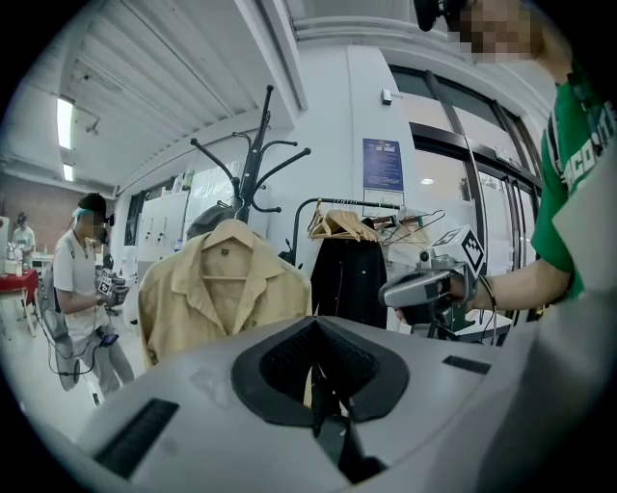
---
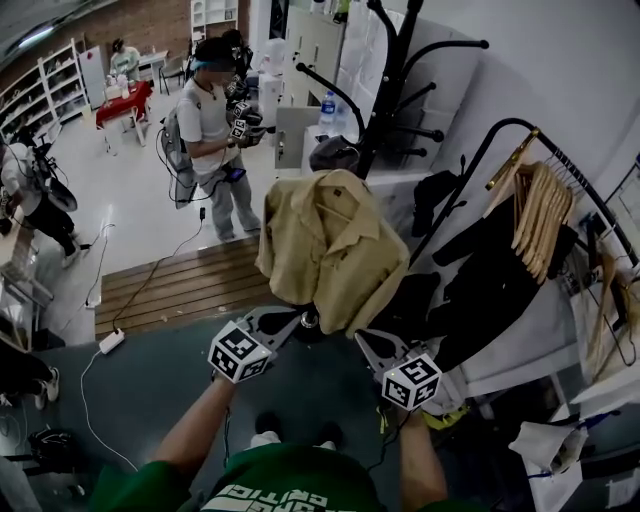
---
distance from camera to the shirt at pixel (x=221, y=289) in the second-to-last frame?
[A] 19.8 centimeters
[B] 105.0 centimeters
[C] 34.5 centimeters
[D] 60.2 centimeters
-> [C] 34.5 centimeters
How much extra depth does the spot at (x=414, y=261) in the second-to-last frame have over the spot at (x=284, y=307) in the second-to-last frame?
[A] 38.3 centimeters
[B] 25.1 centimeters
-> [A] 38.3 centimeters
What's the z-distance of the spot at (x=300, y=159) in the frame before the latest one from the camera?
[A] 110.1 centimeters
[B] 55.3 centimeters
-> [A] 110.1 centimeters
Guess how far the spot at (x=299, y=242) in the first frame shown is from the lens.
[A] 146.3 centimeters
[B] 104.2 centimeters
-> [B] 104.2 centimeters
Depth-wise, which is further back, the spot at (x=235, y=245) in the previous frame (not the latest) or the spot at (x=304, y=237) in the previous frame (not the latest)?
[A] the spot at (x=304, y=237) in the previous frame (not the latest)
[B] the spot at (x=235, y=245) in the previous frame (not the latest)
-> [A] the spot at (x=304, y=237) in the previous frame (not the latest)
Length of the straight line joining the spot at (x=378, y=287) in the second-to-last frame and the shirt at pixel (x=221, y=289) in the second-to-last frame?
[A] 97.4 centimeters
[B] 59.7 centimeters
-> [B] 59.7 centimeters
